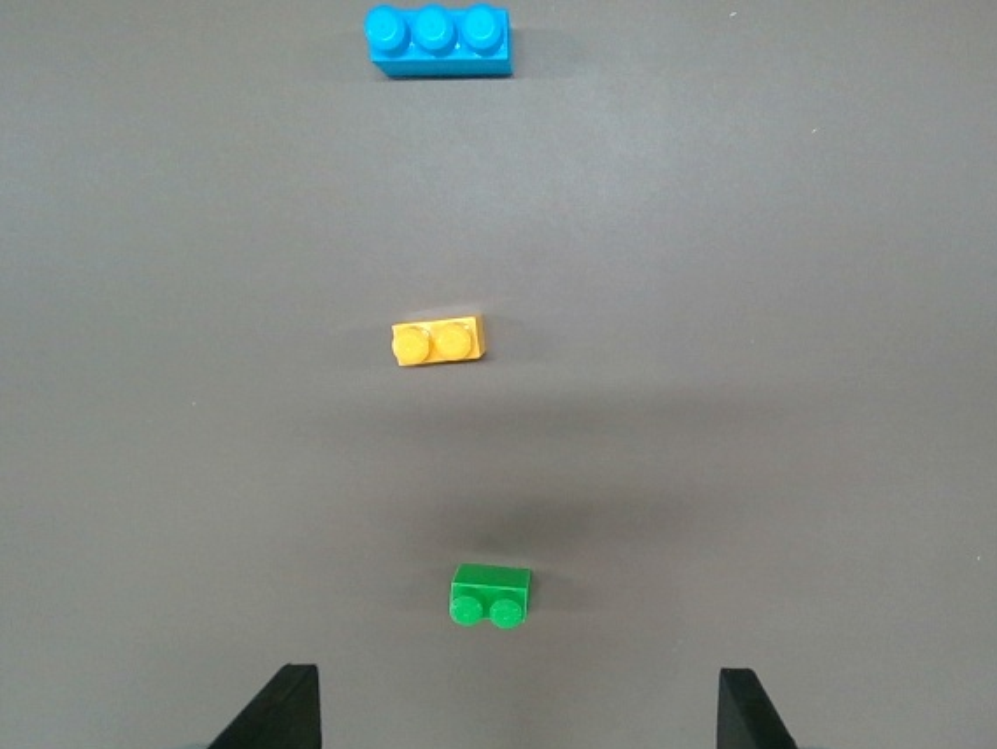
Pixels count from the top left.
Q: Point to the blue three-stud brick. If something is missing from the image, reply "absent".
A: (439, 35)
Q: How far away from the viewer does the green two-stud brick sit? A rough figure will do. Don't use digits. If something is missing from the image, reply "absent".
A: Five hundred fifty-one millimetres.
